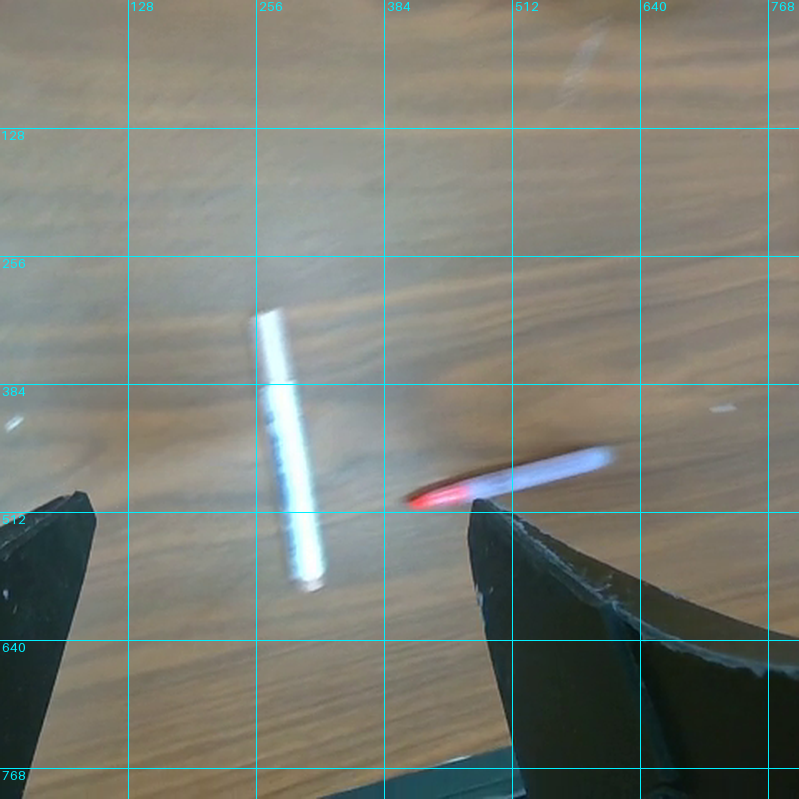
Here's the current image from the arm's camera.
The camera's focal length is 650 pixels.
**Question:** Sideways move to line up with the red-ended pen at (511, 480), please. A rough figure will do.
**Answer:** 0.10 metres to the right.

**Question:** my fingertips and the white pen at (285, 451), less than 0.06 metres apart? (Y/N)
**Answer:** N.

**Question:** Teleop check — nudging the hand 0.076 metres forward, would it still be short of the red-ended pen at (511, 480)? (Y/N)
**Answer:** Y.

